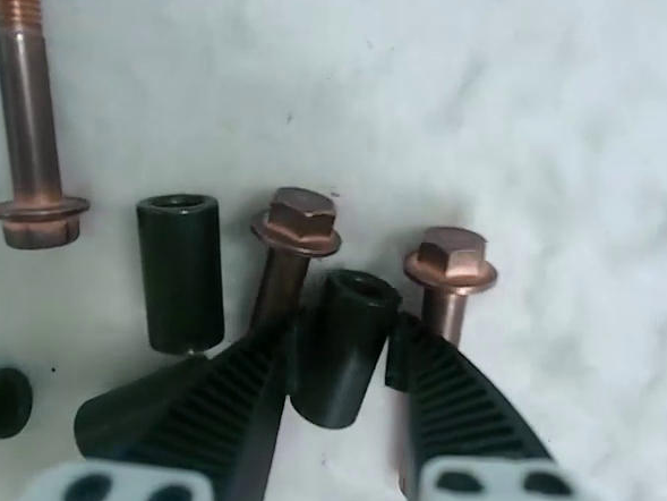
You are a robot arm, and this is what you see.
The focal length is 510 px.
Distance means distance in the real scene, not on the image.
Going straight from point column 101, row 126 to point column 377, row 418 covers 0.098 m.
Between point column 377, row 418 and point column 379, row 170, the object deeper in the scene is point column 377, row 418.
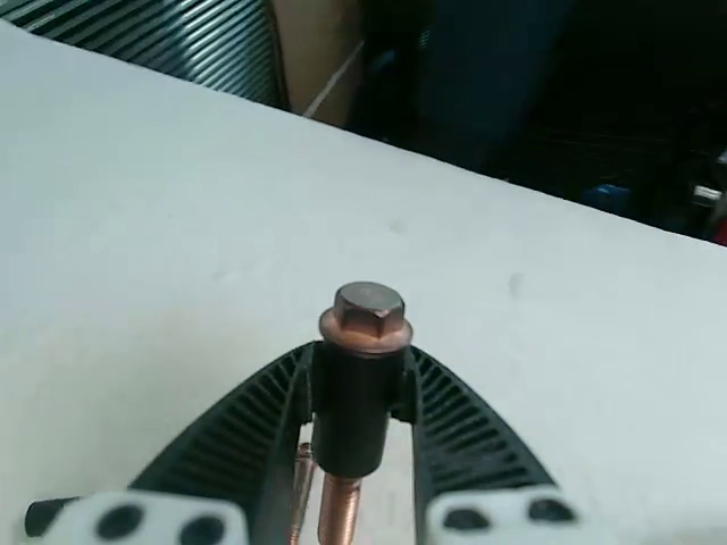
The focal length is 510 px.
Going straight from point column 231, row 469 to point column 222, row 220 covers 0.371 m.
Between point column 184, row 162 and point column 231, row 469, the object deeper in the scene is point column 184, row 162.
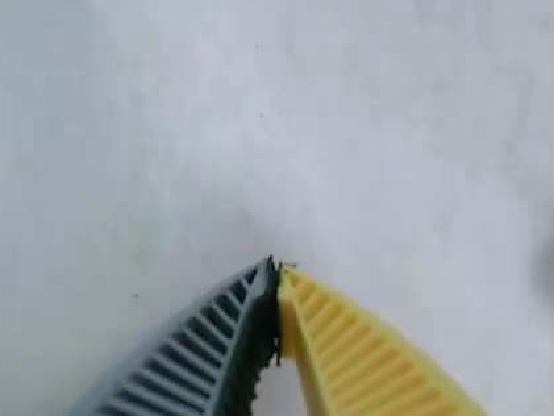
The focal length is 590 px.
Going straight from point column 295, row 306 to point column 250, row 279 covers 0.015 m.
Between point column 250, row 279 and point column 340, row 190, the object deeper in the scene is point column 340, row 190.
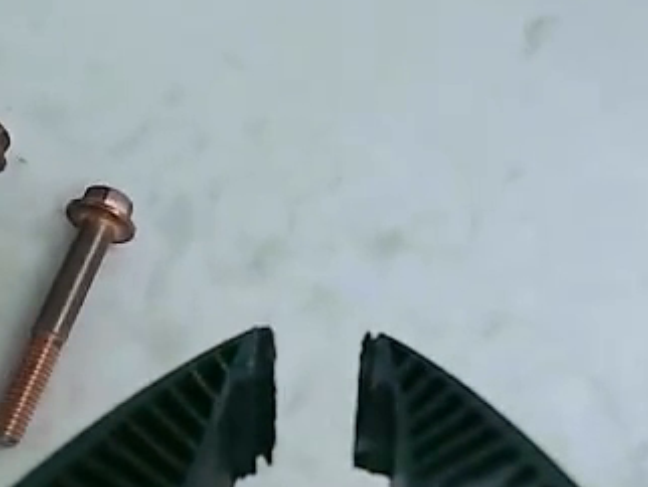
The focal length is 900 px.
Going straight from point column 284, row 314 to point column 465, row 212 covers 0.081 m.
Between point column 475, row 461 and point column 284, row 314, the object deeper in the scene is point column 284, row 314.
